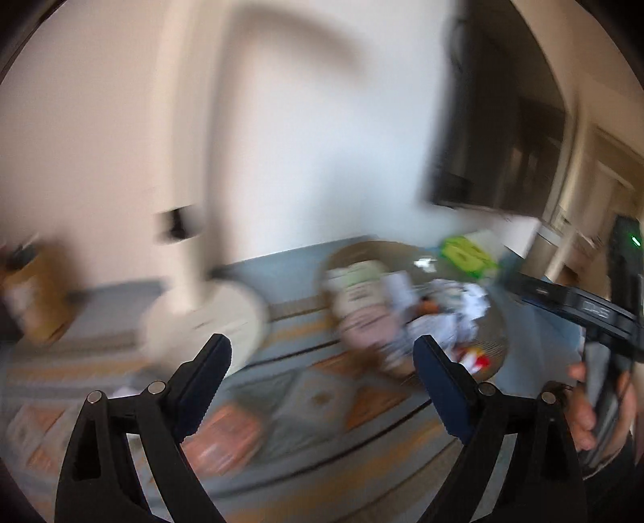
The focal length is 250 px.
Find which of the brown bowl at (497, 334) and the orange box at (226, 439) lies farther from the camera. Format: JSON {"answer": "brown bowl"}
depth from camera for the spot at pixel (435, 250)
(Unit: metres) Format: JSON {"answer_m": 0.565}
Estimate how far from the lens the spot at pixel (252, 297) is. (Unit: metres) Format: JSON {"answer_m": 0.336}
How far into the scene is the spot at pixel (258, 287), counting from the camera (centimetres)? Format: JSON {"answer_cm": 35.2}
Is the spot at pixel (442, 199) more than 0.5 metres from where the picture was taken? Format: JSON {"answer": false}
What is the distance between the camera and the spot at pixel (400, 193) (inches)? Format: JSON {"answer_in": 16.8}
